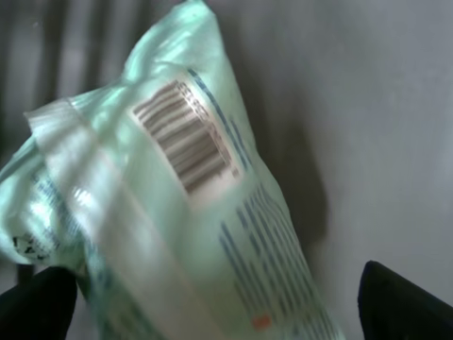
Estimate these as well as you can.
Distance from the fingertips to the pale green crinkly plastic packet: 37 mm.
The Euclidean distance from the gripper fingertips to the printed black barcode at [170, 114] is 52 mm.
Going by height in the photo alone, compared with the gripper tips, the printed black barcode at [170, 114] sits higher.
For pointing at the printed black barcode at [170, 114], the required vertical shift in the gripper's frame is up.
